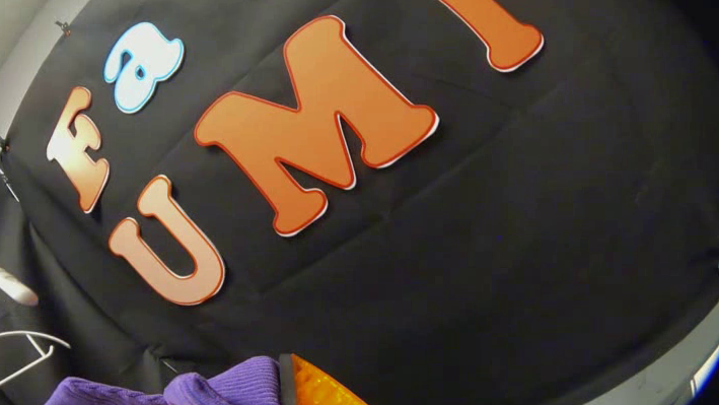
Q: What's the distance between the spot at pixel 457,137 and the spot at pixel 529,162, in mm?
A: 160 mm
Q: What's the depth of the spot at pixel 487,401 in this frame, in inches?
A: 30.0 in
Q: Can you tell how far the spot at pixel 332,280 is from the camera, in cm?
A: 61.6 cm
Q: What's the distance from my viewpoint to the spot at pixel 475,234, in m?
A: 0.595 m
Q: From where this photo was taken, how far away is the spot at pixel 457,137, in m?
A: 0.566 m
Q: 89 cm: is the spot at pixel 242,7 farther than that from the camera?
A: nope
